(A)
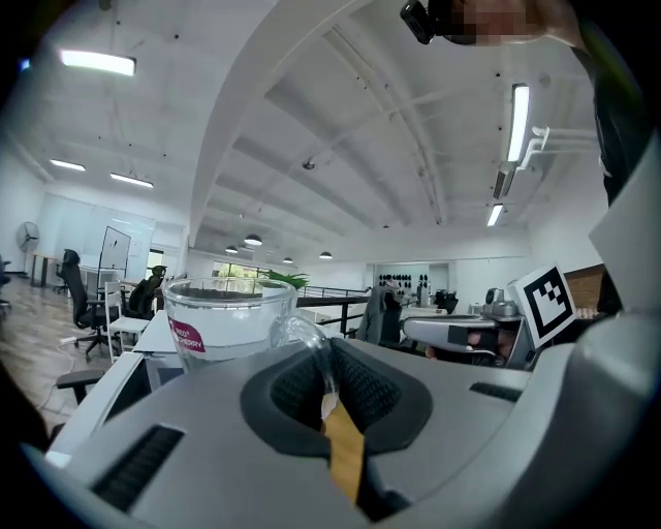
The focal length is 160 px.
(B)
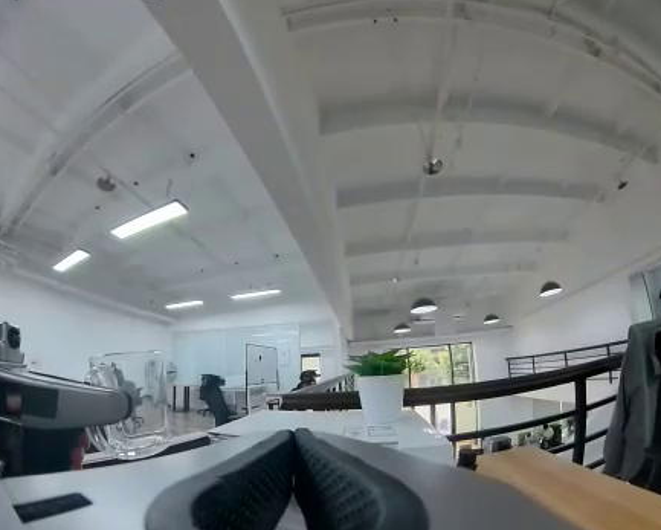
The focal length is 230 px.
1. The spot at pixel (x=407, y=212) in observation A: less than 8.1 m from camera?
yes
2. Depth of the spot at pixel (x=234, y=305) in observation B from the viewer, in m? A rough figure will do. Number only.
6.3
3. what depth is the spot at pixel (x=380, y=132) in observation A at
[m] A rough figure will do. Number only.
2.3
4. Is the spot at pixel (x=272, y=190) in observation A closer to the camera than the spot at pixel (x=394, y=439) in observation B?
no
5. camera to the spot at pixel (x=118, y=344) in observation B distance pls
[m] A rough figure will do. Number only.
4.4
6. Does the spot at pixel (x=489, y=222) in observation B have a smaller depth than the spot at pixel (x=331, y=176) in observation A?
no
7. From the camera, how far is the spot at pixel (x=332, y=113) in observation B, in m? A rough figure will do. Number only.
2.7
